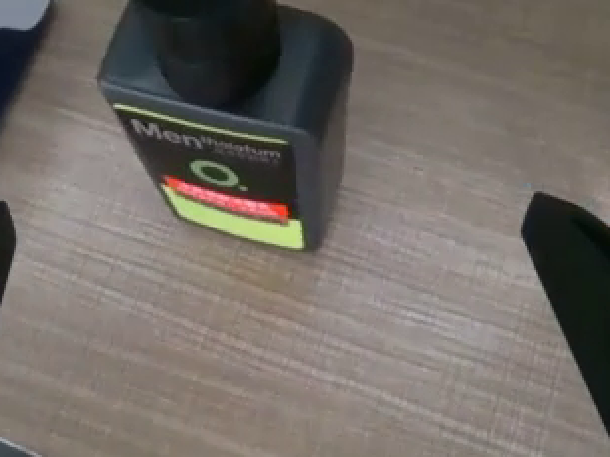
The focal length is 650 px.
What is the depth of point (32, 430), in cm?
25.9
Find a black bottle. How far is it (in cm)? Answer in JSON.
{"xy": [223, 78], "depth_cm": 15.7}
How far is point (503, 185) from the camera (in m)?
0.263
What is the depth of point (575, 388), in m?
0.236
